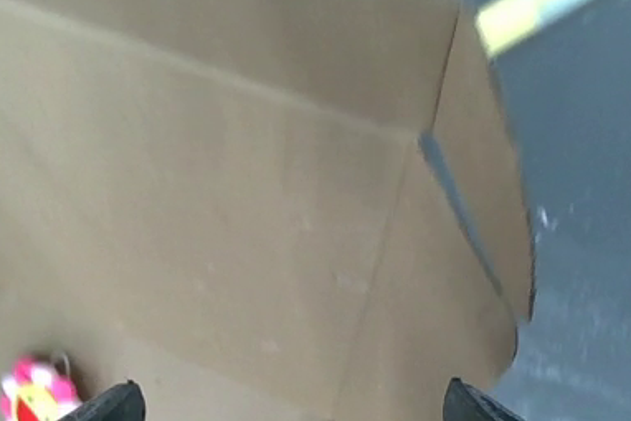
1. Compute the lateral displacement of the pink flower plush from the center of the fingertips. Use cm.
16 cm to the left
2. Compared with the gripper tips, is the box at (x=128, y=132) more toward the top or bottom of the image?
top
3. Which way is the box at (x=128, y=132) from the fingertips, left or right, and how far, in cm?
5 cm to the left
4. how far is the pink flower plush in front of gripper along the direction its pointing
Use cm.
13 cm
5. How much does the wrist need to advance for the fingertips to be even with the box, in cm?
10 cm
